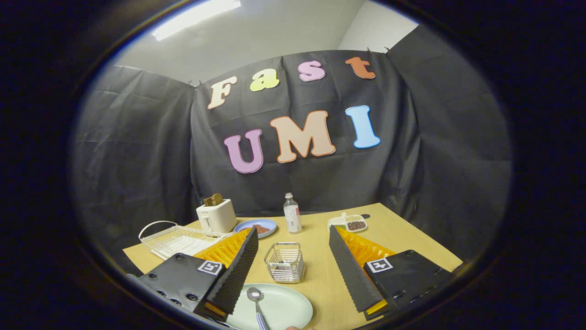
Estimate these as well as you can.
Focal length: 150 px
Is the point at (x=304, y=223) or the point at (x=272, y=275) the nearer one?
the point at (x=272, y=275)
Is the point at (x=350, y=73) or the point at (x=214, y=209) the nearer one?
the point at (x=214, y=209)
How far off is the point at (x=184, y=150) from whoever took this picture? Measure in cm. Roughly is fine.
approx. 90 centimeters
